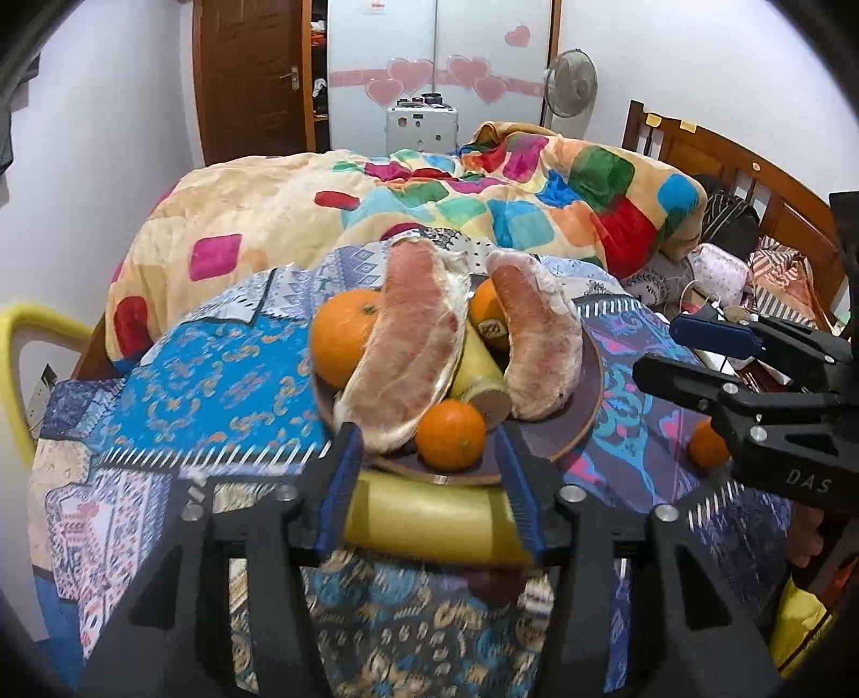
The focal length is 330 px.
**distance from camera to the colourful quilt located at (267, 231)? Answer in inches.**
Around 17.1 inches

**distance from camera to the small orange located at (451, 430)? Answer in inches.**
Around 5.8 inches

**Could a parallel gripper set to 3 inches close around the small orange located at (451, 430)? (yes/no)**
Yes

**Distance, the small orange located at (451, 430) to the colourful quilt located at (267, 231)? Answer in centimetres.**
Around 44.1 centimetres

